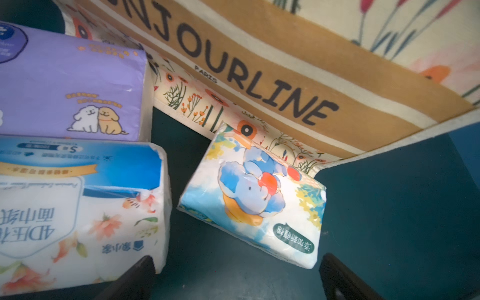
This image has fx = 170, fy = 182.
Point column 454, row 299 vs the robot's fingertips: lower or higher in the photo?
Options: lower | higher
lower
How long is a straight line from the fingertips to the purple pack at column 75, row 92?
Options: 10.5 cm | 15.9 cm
15.9 cm
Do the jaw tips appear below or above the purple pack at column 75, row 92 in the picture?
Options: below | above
below
